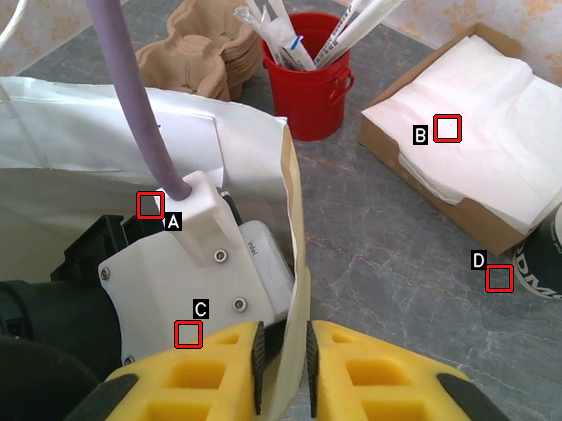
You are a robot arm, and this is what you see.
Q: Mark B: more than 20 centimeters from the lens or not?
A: yes
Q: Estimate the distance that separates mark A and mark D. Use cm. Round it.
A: It comes to 34 centimeters.
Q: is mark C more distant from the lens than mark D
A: no
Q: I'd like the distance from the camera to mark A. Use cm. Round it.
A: 20 centimeters or so.
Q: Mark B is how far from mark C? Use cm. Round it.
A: The distance is about 36 centimeters.
